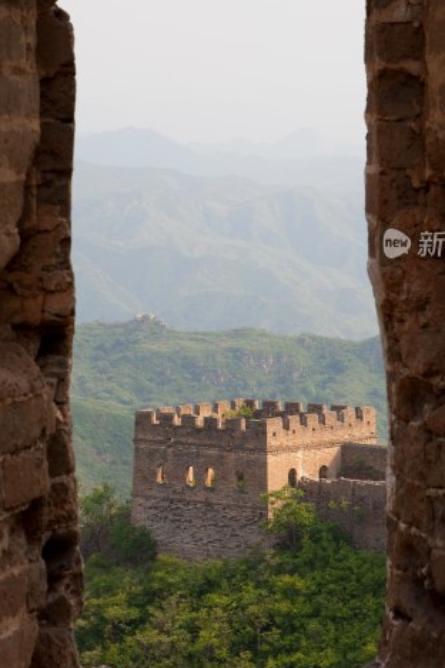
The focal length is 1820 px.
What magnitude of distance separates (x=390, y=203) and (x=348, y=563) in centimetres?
2792

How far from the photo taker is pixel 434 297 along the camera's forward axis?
5449mm

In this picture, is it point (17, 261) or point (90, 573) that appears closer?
point (17, 261)

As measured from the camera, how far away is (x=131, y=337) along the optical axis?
68.2 m

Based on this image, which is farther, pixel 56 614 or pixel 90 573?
pixel 90 573

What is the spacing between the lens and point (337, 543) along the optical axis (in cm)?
3493

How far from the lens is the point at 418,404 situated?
5563 mm

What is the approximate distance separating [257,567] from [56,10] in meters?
29.6

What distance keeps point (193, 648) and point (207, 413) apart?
13.3m

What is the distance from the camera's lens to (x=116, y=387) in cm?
6262

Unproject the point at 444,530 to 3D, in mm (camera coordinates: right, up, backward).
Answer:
(649, -573, -5354)

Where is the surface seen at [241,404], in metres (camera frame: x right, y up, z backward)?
(0.42, -1.54, -39.91)

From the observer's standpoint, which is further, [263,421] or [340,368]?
[340,368]

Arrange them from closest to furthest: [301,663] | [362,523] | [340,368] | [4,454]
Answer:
1. [4,454]
2. [301,663]
3. [362,523]
4. [340,368]

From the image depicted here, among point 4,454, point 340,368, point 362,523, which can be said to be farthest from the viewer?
point 340,368

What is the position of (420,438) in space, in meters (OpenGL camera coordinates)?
(0.60, -0.32, -5.51)

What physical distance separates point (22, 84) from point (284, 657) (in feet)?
73.8

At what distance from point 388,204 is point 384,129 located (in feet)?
0.75

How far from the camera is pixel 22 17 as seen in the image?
17.0 ft

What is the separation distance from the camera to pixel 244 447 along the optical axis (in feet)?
124

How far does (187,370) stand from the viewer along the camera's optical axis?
66.2 m

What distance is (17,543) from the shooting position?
527 cm

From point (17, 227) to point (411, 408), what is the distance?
1.32 meters
